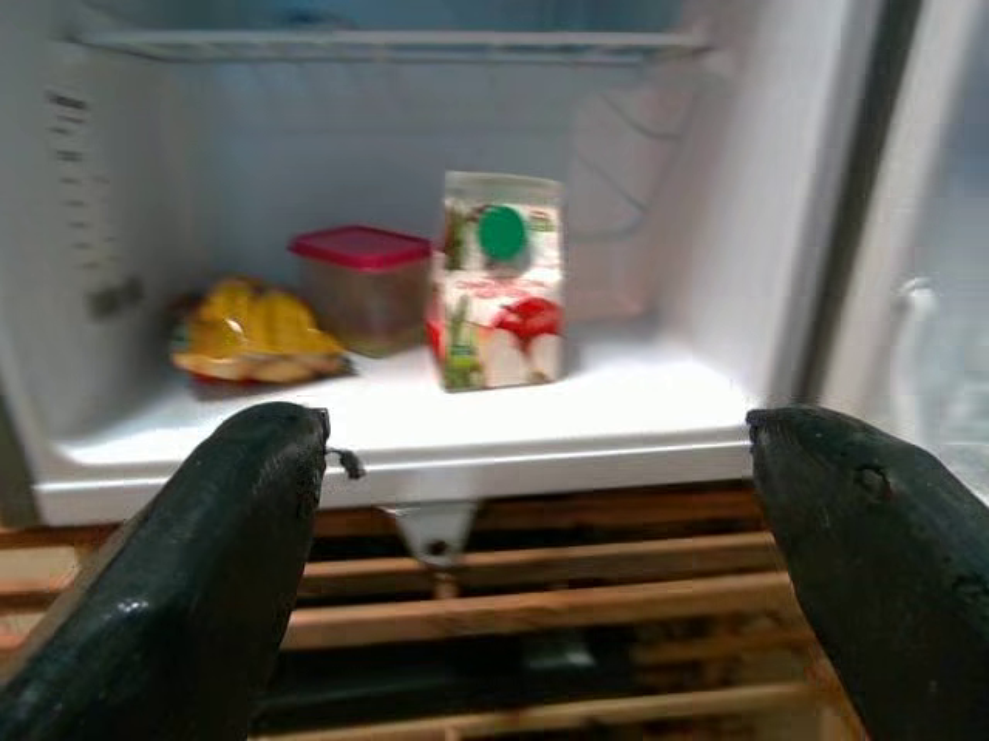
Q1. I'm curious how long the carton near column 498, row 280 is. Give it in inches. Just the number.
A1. 4.7

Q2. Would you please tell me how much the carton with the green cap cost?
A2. I'm sorry, but the photo doesn't show what the carton cost, so I can't tell.

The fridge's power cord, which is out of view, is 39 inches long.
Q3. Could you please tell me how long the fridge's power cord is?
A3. The fridge's power cord is 39 inches long.

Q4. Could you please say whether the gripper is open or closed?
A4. The gripper is open.

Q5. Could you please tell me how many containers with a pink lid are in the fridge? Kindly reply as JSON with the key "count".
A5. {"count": 1}

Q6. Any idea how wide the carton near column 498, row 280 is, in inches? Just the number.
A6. 2.8

